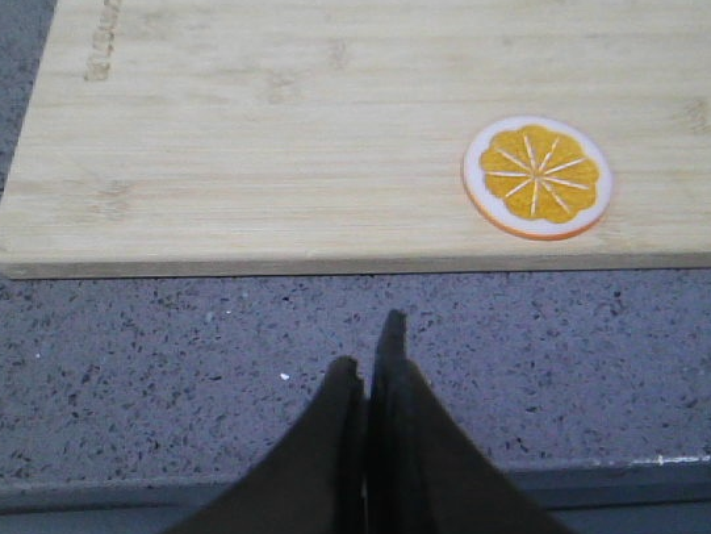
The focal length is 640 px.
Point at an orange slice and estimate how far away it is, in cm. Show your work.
Pixel: (538, 178)
Opposite edges: (464, 178), (611, 178)
Size in pixels = 611 - 464 = 147 px
Actual size ~ 5.8 cm
Depth = focal length * actual size / size in pixels = 640 * 5.8 / 147 = 25.3 cm
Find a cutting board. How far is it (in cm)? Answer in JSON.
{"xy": [228, 124], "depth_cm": 27.0}
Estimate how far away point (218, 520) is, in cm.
6.7
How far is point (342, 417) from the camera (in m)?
0.097
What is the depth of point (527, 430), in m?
0.225
